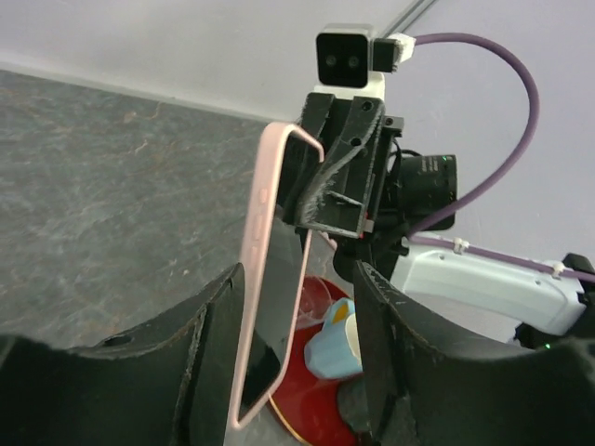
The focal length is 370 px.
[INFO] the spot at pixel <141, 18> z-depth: 22.6 inches.
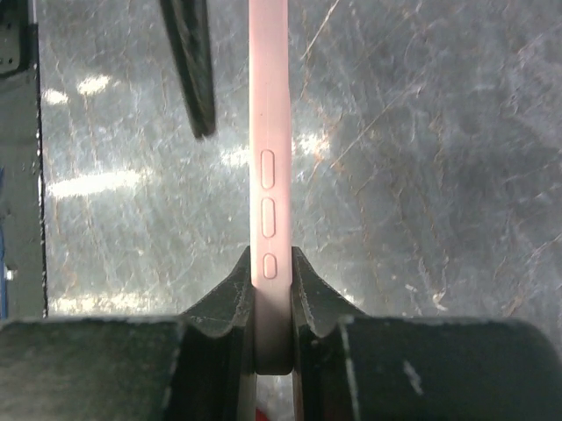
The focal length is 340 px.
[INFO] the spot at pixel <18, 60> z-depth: 14.5 inches.
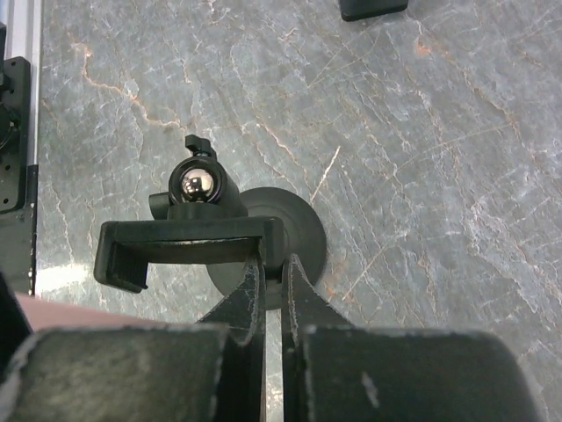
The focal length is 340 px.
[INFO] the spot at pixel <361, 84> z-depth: 13.7 inches.
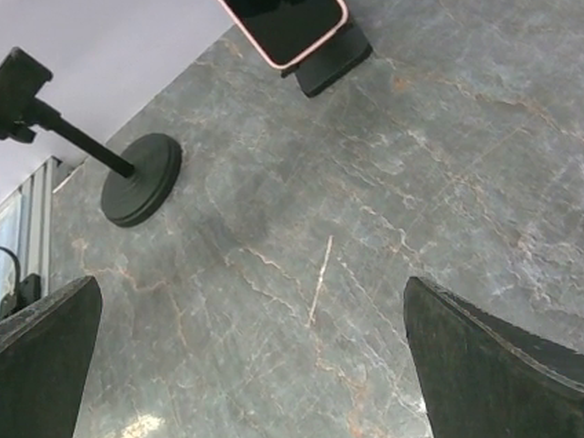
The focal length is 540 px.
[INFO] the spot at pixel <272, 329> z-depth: 15.4 inches.
